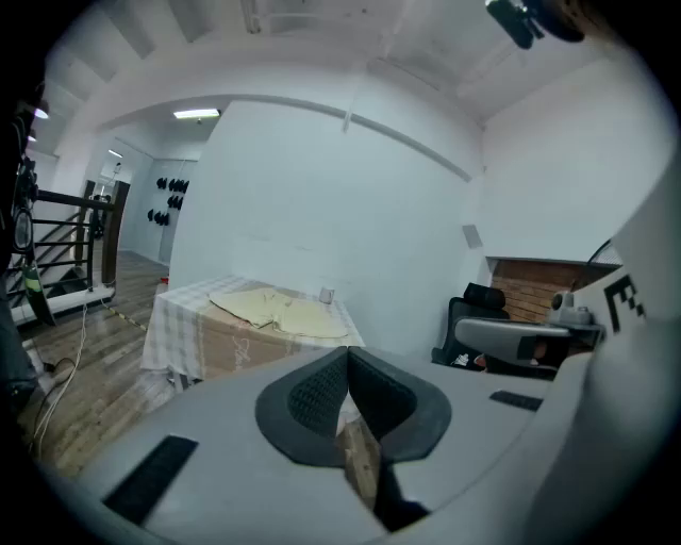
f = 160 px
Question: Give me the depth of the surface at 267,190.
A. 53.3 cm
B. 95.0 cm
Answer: B.

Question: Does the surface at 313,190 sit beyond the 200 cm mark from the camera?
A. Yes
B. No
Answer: B.

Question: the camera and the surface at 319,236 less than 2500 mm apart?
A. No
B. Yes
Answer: B.

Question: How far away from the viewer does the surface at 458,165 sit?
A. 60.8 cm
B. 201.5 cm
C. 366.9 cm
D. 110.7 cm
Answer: D.

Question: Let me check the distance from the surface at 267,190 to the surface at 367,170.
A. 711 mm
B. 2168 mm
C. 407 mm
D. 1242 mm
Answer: A.

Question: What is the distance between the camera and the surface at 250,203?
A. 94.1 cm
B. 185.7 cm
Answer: A.

